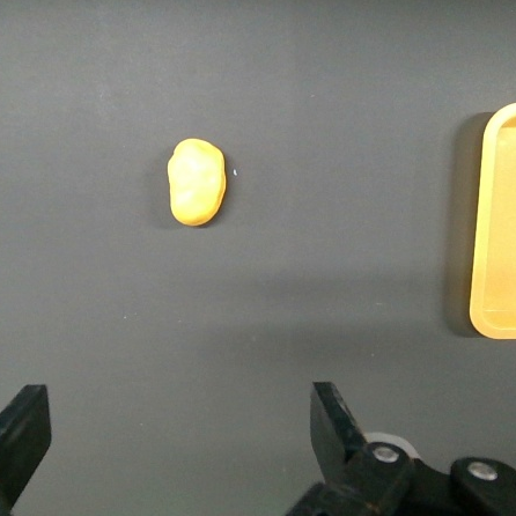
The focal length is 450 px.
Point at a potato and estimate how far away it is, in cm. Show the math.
Pixel: (198, 182)
Endpoints: (194, 137), (200, 224)
Size in the image = √((200 − 194)² + (224 − 137)²) = 87 px
True size ≈ 9.3 cm
Depth = focal length × true size ÷ size in the image = 450 × 9.3 ÷ 87 = 48.1 cm
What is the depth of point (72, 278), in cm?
54.3
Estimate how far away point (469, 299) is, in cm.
53.0
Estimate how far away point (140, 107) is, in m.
0.508
